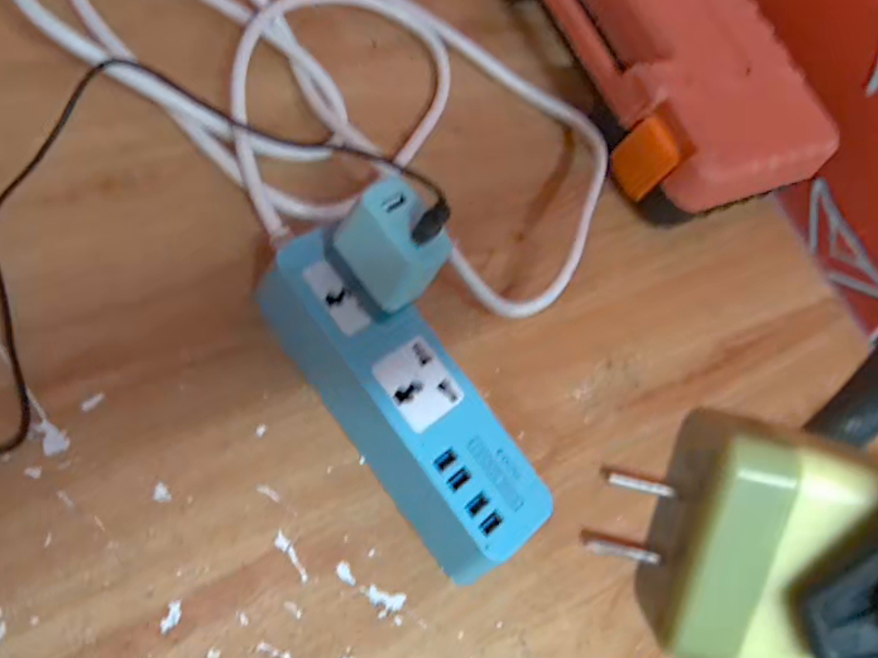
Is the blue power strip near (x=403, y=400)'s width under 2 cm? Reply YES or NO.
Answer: NO.
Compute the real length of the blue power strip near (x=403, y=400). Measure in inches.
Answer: 6 in.
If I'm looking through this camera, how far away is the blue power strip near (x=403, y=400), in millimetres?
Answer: 364 mm.
